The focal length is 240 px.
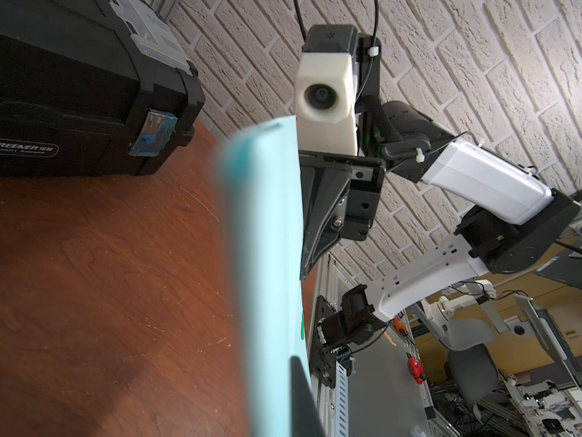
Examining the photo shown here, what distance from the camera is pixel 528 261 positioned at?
34.2 centimetres

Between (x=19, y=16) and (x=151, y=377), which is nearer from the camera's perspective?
(x=19, y=16)

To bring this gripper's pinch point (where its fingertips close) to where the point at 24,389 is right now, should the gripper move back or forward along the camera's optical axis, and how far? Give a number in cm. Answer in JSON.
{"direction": "forward", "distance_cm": 10.7}

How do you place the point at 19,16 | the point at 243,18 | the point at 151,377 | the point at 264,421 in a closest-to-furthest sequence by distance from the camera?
the point at 264,421 → the point at 19,16 → the point at 151,377 → the point at 243,18

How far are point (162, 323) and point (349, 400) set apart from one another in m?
0.408

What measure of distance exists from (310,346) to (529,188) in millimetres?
428

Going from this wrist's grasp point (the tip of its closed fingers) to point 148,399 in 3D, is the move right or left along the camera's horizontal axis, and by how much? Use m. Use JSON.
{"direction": "left", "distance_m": 0.154}

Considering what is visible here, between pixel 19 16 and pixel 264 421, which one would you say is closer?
pixel 264 421

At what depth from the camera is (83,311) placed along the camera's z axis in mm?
259

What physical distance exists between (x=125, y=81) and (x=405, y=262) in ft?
2.589

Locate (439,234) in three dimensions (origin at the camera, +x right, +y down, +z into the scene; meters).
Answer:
(0.431, 0.045, 0.718)

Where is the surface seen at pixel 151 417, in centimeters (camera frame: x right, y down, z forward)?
(-14.8, 19.7, 25.2)

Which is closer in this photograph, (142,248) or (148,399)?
(148,399)

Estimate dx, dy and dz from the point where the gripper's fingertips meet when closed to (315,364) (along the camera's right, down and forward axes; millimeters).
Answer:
(47, 213, 377)

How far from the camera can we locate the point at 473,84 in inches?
22.11

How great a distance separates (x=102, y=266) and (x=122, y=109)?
17.8cm

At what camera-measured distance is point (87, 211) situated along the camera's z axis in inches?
12.54

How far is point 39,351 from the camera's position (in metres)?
0.219

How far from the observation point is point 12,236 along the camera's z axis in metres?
0.251

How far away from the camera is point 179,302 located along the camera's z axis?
1.128 feet

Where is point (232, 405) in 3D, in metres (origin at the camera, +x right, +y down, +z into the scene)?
(-0.078, 0.234, 0.320)

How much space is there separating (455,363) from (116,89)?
1961mm

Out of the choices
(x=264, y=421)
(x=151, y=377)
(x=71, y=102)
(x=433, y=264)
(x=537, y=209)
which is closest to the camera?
(x=264, y=421)

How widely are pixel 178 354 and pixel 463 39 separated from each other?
76.2 cm

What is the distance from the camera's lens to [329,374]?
1.580 feet

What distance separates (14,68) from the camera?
20.1cm

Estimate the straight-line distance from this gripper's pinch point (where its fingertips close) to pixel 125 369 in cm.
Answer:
26.2
